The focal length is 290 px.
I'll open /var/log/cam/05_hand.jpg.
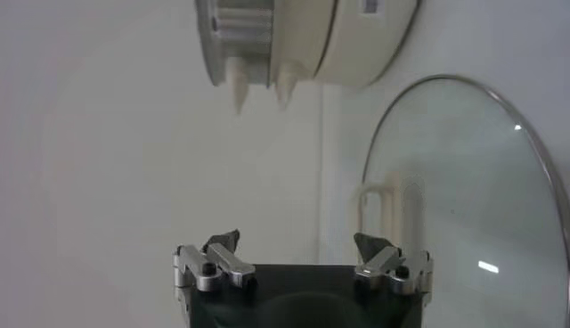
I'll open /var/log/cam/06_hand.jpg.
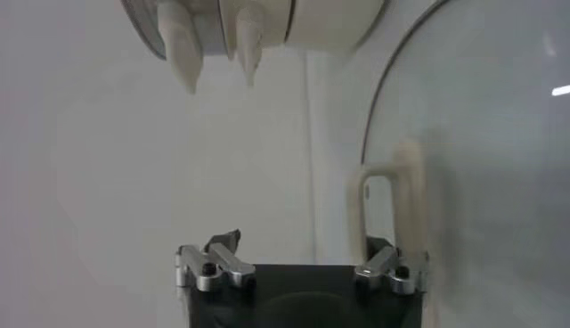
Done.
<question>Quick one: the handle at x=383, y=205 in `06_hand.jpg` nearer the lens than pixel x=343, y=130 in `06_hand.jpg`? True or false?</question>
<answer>True.</answer>
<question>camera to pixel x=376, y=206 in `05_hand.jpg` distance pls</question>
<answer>Approx. 394 mm.</answer>
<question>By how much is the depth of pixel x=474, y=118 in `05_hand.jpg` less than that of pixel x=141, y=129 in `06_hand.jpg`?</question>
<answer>350 mm.</answer>
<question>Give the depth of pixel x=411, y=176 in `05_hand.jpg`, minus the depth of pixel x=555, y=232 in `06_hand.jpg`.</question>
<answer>180 mm.</answer>
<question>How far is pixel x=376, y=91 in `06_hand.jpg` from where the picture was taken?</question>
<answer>Approx. 291 mm.</answer>
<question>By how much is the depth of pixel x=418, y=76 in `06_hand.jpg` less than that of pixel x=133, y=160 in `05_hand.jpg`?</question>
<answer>441 mm.</answer>
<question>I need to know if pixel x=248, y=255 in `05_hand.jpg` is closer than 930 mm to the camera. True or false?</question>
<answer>True.</answer>
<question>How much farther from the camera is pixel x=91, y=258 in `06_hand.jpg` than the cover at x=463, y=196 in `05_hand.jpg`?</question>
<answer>329 mm.</answer>
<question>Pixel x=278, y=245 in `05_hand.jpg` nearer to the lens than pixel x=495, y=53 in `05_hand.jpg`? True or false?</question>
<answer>False.</answer>
